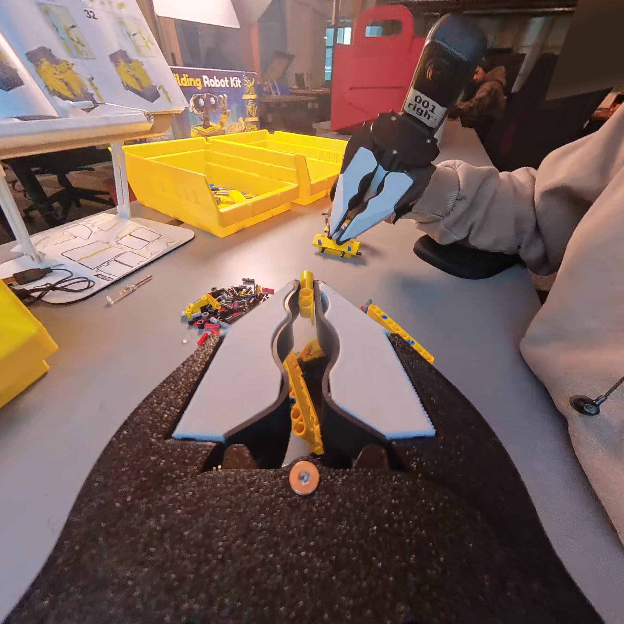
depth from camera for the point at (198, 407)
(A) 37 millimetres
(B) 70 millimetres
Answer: (B) 70 millimetres
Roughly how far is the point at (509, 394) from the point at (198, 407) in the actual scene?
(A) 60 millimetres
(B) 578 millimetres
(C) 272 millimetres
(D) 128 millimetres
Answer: (C) 272 millimetres
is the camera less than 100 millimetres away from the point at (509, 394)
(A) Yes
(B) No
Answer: (B) No
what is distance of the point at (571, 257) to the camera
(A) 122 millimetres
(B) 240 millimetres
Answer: (B) 240 millimetres
